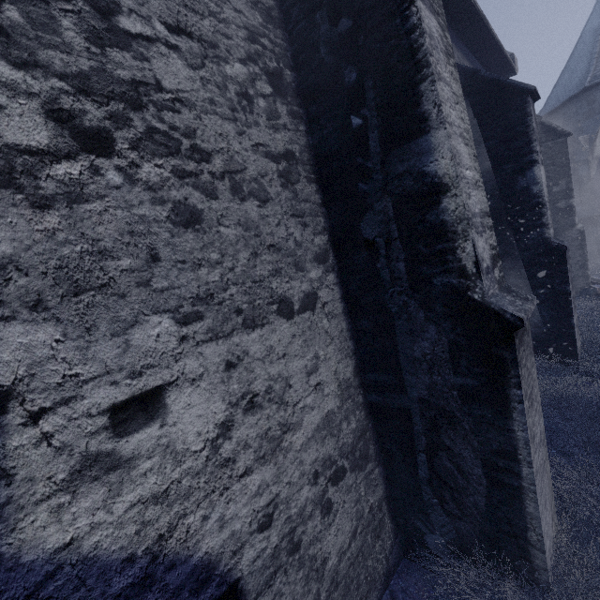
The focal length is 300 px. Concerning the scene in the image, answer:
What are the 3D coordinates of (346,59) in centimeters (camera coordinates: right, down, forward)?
(33, -173, 216)

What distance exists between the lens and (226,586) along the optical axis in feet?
5.30

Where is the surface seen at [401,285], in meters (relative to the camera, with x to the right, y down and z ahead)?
(0.76, -0.11, 2.25)

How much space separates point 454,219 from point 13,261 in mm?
2252

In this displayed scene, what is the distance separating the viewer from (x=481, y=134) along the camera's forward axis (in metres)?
5.22

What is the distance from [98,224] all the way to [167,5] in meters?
1.40

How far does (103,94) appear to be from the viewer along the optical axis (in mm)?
1438

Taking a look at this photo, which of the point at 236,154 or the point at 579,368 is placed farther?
the point at 579,368

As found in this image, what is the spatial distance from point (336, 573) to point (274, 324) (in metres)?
1.90

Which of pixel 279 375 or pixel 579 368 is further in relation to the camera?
pixel 579 368

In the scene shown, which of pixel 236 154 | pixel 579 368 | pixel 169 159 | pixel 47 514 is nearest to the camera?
pixel 47 514

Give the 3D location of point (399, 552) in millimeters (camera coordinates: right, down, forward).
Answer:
(937, 2370, 2814)

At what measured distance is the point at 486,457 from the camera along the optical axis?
2113 millimetres

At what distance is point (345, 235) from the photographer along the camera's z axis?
2492 millimetres

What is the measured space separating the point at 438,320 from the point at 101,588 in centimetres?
226

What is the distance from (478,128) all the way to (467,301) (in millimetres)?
4865

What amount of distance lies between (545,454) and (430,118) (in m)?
2.57

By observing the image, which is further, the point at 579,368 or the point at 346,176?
the point at 579,368

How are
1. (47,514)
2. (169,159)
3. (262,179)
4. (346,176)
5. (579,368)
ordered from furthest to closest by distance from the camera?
(579,368), (346,176), (262,179), (169,159), (47,514)

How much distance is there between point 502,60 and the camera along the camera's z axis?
751 cm

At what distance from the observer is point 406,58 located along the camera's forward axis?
1.90 m

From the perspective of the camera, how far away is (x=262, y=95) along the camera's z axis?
217 centimetres

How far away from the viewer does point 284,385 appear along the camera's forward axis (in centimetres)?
204
